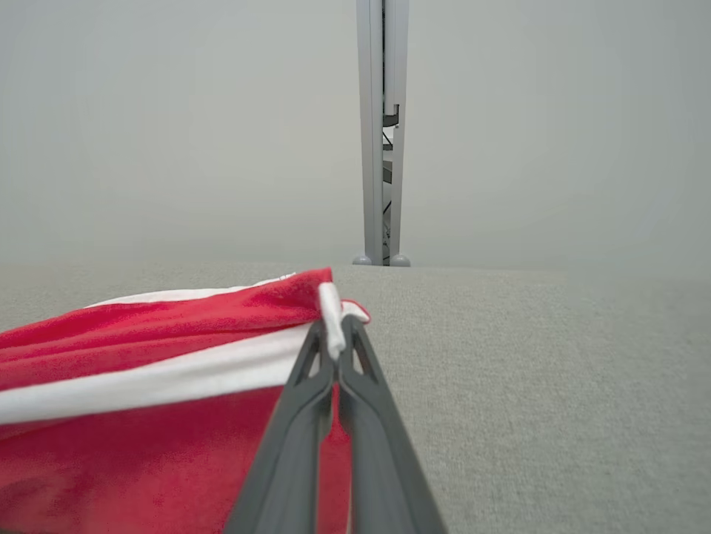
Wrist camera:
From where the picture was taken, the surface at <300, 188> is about 0.678 metres away.
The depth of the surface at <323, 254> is 0.731 metres.
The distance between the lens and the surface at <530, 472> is 0.189 metres.
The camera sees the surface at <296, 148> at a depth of 0.648 metres.
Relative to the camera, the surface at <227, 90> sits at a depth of 0.618 metres.
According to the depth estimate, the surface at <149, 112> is 0.648 metres from the camera.
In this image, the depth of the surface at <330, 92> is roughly 0.603 metres.
